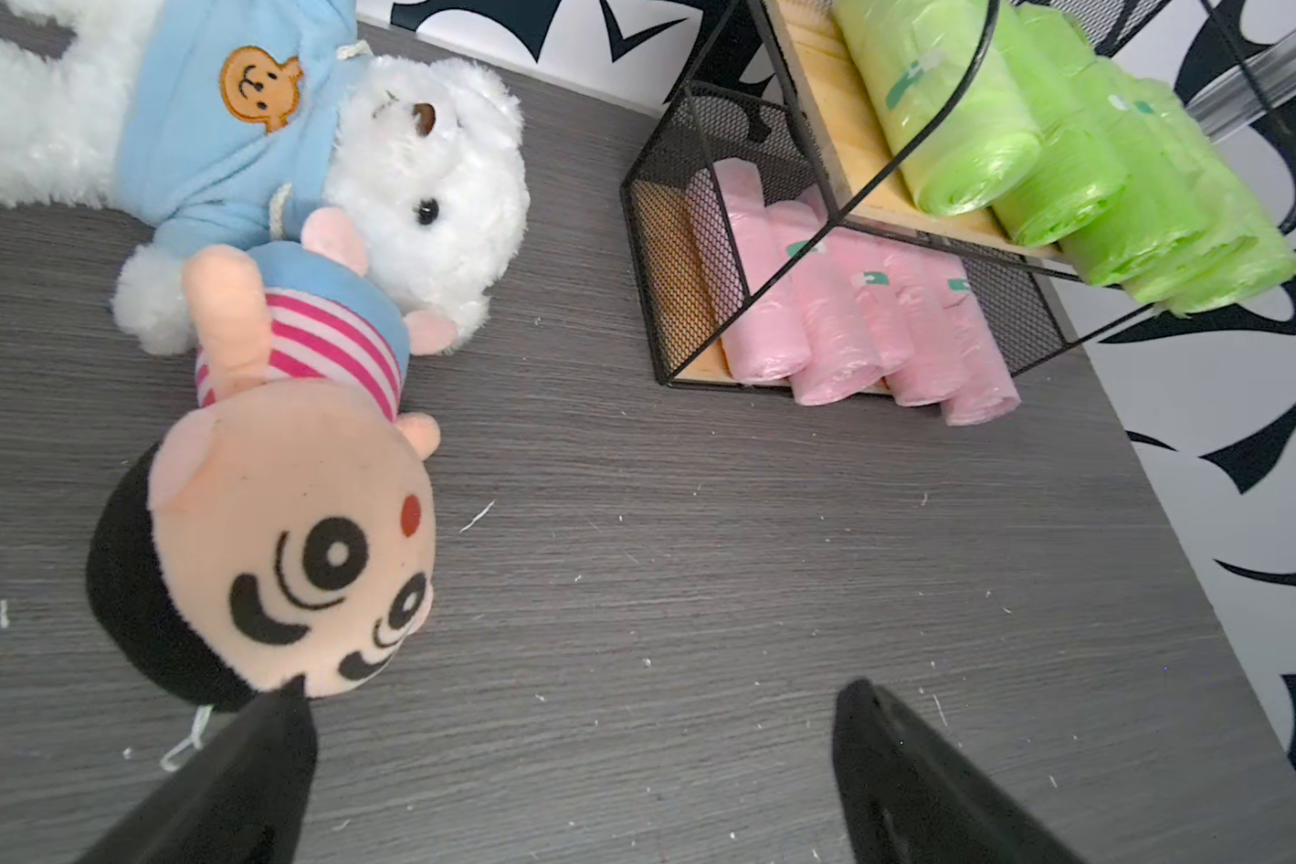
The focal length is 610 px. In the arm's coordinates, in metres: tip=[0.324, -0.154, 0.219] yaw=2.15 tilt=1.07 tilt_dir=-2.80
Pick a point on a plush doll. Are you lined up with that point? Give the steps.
Plush doll: at (287, 554)
Where the gripper would land if lowered straight down: (369, 762)
Error right in the image ≈ -0.047 m
Error up in the image ≈ 0.047 m
Image right, in the arm's axes = (cos(yaw), sin(yaw)) = (cos(2.15), sin(2.15)) = (-0.547, 0.837)
Image up, in the arm's axes = (-sin(yaw), cos(yaw)) = (-0.837, -0.547)
Move = error right × image right + error up × image up = -0.047 × (-0.547, 0.837) + 0.047 × (-0.837, -0.547) = (-0.014, -0.065) m
New position = tip + move = (0.324, -0.154) + (-0.014, -0.065) = (0.310, -0.219) m
Length of the move = √((-0.014)² + (-0.065)²) = 0.066 m
Lined up (within 0.02 m)? 0.066 ≥ 0.02, so no
